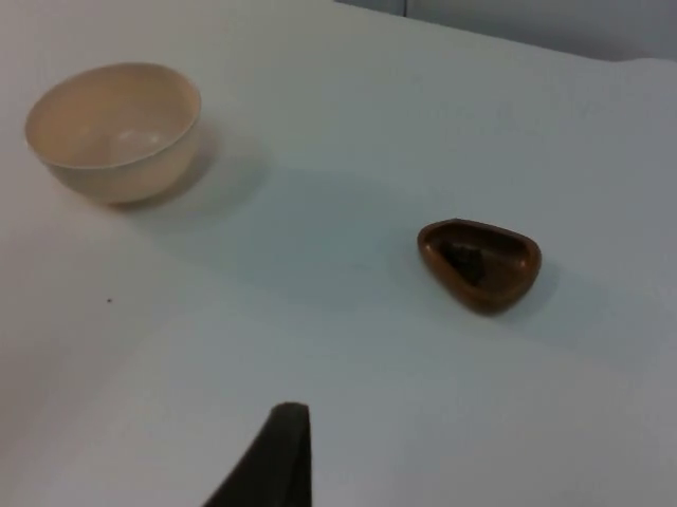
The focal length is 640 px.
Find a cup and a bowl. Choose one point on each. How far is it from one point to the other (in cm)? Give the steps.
Cup: pixel (480, 262), depth ≈ 49.9 cm
Bowl: pixel (113, 127), depth ≈ 61.0 cm
Gap across the image ≈ 34.6 cm
Depth gap = 61.0 - 49.9 = 11.1 cm
Distance = √(gap across the image² + depth gap²) = √(34.6² + 11.1²) = 36.3 cm
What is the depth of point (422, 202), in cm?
55.8
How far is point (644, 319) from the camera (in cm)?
46.9
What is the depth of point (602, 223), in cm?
53.3
